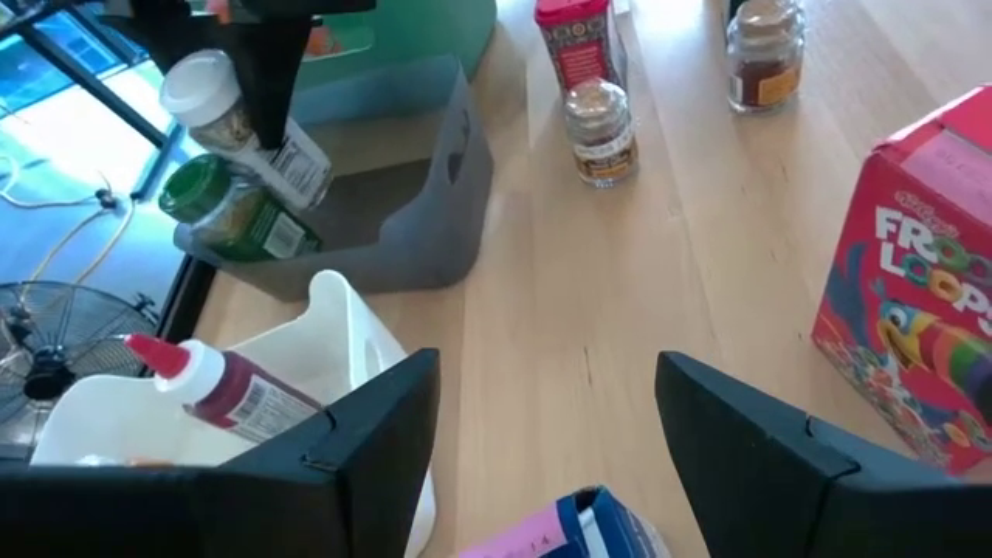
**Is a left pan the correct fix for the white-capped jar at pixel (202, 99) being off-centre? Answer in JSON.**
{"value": "yes"}

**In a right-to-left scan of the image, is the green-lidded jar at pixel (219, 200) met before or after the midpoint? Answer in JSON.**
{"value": "after"}

